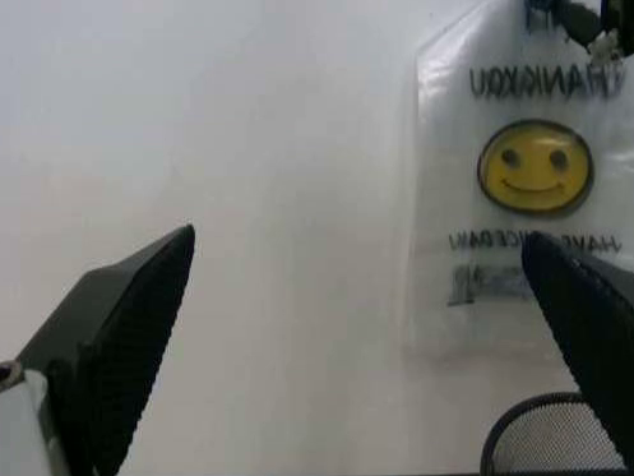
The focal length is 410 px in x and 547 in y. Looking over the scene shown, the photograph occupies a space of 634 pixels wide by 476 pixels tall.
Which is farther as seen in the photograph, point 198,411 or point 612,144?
point 198,411

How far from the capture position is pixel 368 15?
1.602 feet

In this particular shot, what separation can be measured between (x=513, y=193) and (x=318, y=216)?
25.0 cm

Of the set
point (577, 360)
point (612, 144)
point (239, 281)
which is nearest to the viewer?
point (577, 360)

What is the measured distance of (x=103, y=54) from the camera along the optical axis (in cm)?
50.7

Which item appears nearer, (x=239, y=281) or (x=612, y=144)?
(x=612, y=144)

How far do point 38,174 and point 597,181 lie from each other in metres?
0.695

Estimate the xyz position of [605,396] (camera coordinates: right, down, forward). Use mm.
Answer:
(67, 27, 94)

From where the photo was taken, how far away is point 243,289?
0.576 meters

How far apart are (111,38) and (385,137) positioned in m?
0.347

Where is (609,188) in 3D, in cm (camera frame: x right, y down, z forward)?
(33.8, -4.3, 46.9)

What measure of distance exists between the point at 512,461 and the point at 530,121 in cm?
39.3

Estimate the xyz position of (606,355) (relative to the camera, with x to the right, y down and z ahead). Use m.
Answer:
(0.066, 0.020, 0.093)

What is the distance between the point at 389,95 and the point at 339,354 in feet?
0.909

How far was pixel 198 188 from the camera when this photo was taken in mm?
544

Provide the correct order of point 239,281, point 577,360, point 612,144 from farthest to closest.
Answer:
1. point 239,281
2. point 612,144
3. point 577,360

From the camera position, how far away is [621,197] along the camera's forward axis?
0.466 metres

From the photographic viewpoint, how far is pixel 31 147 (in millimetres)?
536

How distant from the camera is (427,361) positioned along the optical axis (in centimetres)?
59.3

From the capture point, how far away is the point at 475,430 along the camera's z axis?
0.620m

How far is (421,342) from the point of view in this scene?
56.4 cm

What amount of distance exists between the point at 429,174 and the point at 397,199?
5.3 centimetres

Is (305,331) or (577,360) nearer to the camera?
(577,360)
